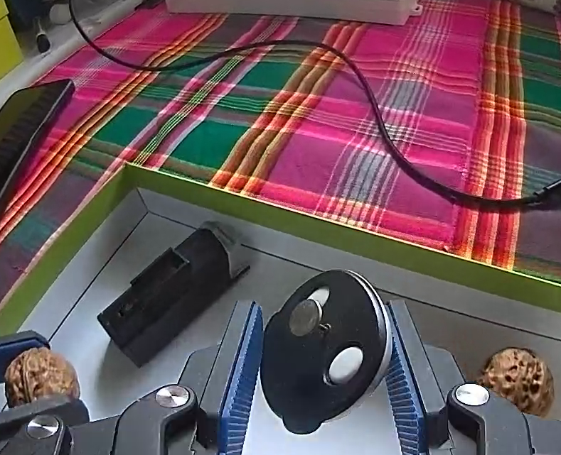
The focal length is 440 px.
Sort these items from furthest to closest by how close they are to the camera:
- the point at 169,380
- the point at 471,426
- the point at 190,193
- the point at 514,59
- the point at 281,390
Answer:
the point at 514,59 → the point at 190,193 → the point at 169,380 → the point at 281,390 → the point at 471,426

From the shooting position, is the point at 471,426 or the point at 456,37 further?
the point at 456,37

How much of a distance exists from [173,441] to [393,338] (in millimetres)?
55

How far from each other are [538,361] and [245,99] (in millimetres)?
233

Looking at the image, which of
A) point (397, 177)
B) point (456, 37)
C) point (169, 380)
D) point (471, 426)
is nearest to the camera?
point (471, 426)

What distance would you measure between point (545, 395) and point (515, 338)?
0.115ft

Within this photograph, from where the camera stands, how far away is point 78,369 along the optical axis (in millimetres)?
173

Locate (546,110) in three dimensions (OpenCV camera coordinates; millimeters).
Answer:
(171, -75, 238)

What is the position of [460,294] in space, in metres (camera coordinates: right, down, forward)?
(0.067, 0.026, 0.154)

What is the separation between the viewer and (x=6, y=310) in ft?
0.515

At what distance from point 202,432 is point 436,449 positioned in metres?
0.044

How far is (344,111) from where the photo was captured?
258 mm

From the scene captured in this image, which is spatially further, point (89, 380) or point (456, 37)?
point (456, 37)

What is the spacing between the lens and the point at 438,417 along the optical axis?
7.3 centimetres

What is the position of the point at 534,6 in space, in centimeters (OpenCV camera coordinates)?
(24.3, -21.4, 33.2)

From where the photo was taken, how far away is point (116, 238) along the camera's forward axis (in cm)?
20.8

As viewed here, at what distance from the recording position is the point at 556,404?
131 millimetres

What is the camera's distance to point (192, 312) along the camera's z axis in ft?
0.582

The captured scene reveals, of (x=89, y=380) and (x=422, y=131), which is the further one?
(x=422, y=131)

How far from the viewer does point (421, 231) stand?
0.193 metres

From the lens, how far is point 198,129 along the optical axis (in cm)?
26.6

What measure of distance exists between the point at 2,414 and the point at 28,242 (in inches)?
5.87

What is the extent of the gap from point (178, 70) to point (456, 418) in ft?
1.044
